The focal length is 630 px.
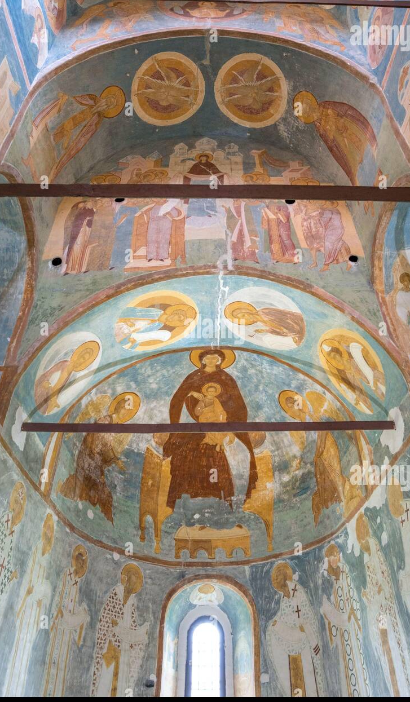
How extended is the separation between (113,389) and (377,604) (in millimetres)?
6354

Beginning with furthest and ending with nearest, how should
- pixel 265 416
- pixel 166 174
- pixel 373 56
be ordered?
pixel 265 416
pixel 166 174
pixel 373 56

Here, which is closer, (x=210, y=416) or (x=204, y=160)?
(x=204, y=160)

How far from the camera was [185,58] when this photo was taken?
980 centimetres

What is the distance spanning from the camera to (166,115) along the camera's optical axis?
10.4 metres

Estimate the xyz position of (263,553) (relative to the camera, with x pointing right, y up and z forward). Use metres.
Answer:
(1.29, -4.47, 13.84)

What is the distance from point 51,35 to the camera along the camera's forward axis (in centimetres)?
932

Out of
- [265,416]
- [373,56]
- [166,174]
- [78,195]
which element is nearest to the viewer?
[78,195]

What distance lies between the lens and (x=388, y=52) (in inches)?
335

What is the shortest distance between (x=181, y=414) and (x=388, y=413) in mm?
5046

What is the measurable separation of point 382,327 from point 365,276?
32.6 inches

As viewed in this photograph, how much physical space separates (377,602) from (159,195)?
310 inches

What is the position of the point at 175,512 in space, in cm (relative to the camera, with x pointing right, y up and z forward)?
(-67, -369, 1437)

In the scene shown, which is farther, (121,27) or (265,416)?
(265,416)

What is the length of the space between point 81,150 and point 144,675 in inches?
391

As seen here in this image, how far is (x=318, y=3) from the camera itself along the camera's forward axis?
26.4 feet

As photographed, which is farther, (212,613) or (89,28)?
(212,613)

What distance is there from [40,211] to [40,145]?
95 centimetres

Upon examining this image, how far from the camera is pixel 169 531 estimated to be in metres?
14.2

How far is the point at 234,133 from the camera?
10.7 m

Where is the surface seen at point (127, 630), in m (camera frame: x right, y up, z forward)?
(-1.59, -5.70, 12.84)

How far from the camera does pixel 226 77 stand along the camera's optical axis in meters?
9.99

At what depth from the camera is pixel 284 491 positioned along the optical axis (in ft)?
46.0
